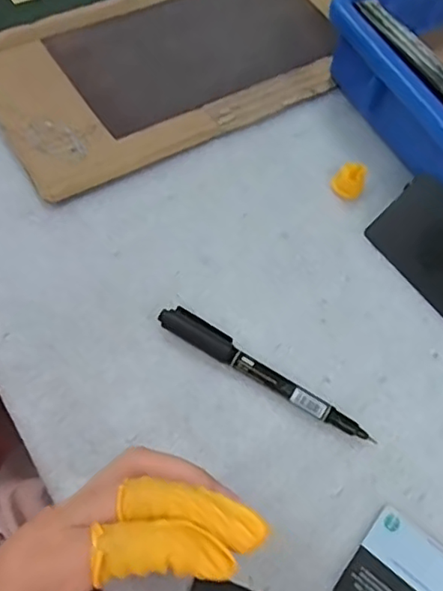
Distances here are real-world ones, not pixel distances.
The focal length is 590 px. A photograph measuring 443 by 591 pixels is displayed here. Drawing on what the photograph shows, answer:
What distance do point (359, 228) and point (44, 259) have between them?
0.651 feet

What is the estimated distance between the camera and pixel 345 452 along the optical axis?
320 mm

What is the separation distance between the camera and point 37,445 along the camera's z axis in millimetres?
308

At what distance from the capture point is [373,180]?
1.303 feet

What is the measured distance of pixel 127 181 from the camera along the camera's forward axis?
37.9cm

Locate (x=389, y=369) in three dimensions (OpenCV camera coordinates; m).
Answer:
(0.097, 0.043, 0.341)

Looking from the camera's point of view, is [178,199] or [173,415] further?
[178,199]

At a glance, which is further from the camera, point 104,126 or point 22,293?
point 104,126

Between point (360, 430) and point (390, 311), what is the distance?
0.258ft

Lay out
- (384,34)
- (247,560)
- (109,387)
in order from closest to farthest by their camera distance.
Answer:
(247,560)
(109,387)
(384,34)

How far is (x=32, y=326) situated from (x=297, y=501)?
173 mm

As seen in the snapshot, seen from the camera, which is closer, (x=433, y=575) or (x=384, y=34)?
(x=433, y=575)

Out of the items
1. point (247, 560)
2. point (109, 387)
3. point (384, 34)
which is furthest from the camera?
point (384, 34)

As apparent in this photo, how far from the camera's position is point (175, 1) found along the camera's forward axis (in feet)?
1.435

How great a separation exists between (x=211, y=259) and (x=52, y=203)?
104mm

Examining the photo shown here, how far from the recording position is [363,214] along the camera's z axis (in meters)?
0.386

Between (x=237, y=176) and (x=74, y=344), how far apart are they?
0.151 meters

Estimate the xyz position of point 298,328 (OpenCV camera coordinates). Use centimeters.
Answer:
(4.5, 1.9, 34.7)

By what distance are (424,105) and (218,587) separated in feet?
0.934

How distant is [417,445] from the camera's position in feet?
1.060

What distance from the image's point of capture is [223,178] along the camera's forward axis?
0.385 metres

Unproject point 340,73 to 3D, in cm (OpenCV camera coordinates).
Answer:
(8.4, -15.6, 41.3)

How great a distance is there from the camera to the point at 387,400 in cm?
33.3
